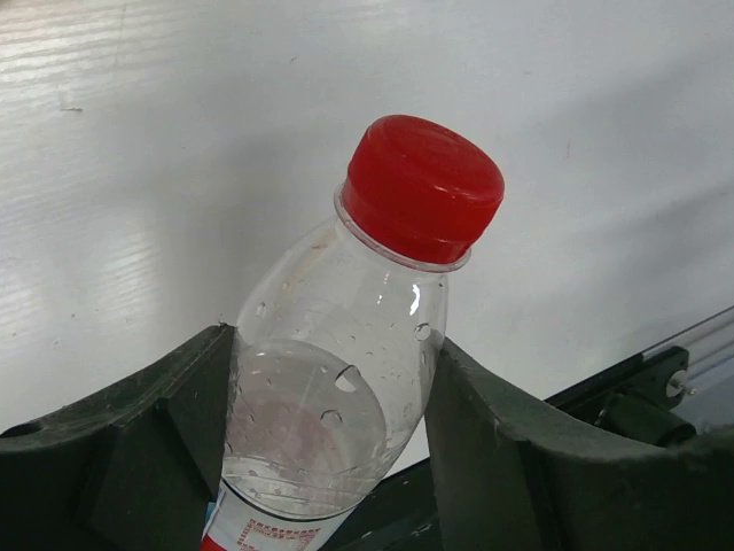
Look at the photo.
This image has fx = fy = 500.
Query: How far away from the viewer does point (579, 318) sit?
Result: Looks like 0.424m.
Query: Please report the distance between the lens and point (422, 301).
Result: Point (422, 301) sits about 0.108m away.
Query: What's the 3D distance point (180, 158) to point (422, 301)?
Result: Looks like 0.188m.
Query: Can you tell if point (198, 262) is more than 0.11m away from the camera? Return a boolean.
Result: True
Query: Depth estimate for point (315, 56), please.
Result: It's about 0.262m away.
